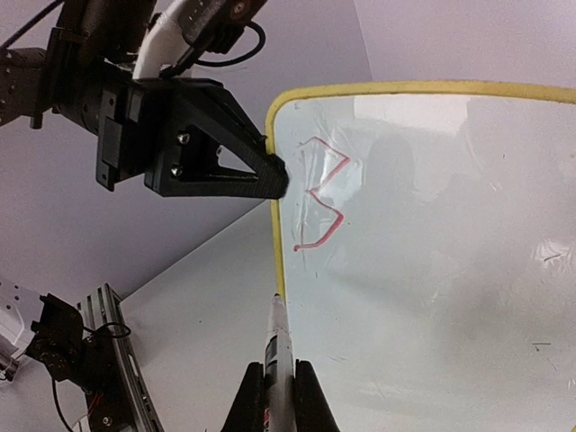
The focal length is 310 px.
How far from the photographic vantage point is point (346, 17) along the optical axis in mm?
595

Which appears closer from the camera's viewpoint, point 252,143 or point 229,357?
point 252,143

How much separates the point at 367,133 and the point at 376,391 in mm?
159

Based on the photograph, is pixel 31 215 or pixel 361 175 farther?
pixel 31 215

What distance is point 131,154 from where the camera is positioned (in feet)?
0.52

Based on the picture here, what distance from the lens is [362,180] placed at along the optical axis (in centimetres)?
14.3

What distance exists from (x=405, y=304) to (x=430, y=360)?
39 millimetres

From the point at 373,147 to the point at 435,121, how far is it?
31mm

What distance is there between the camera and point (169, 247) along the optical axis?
0.57 meters

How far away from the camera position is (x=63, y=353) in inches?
11.17

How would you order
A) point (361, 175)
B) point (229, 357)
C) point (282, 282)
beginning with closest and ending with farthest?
point (361, 175) < point (282, 282) < point (229, 357)

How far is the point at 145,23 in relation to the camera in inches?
7.31

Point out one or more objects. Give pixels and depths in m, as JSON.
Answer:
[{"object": "white marker", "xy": [280, 337], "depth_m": 0.102}]

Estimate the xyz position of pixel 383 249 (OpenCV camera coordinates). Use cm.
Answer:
(5.1, 1.6, 14.8)

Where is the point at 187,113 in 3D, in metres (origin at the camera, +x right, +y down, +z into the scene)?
(-0.051, -0.056, 0.157)

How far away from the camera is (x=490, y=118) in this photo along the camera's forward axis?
0.332ft

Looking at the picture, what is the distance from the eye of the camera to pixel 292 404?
0.239 ft

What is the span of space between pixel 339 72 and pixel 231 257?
18.37 inches
